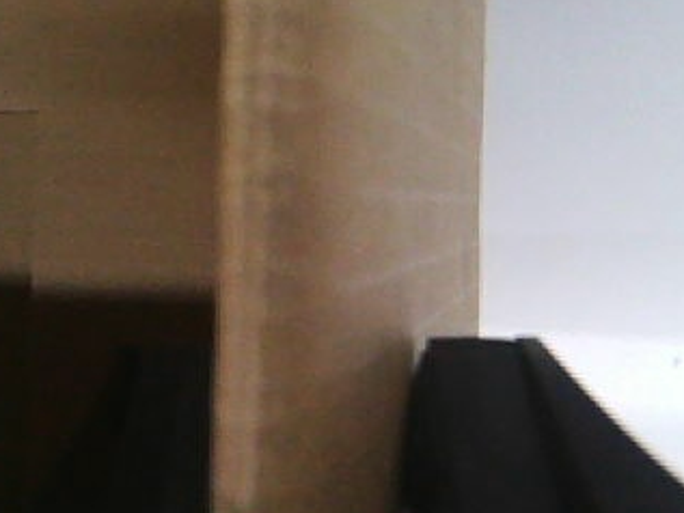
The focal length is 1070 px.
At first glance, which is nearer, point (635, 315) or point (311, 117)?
point (311, 117)

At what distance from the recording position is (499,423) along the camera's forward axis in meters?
0.097

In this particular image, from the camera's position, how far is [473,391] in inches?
3.97

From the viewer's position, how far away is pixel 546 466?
3.60 inches

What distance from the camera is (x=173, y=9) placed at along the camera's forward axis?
35.3cm

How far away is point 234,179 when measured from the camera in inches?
2.75

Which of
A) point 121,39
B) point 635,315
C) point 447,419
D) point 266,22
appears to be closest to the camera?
point 266,22

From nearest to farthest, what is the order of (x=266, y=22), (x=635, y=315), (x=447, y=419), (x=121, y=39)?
(x=266, y=22) → (x=447, y=419) → (x=121, y=39) → (x=635, y=315)

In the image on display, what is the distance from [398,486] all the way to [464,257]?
0.189 ft

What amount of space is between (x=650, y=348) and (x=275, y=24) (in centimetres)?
44.5

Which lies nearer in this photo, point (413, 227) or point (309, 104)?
point (309, 104)

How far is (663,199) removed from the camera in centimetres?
49.9

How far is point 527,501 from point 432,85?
0.051 metres

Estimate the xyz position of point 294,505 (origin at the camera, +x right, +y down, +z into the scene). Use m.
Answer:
(-0.003, 0.017, 0.076)

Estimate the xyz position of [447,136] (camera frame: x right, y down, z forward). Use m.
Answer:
(0.014, -0.016, 0.141)

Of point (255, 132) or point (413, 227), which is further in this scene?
point (413, 227)

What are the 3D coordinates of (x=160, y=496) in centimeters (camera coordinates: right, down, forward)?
(-1.4, 1.8, 8.4)

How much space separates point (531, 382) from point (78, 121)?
0.274 metres

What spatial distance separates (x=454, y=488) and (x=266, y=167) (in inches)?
1.33

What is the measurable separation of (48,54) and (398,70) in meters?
0.273

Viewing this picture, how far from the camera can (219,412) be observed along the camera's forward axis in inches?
2.90

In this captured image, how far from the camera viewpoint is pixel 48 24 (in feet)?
1.146

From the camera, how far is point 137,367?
103 mm
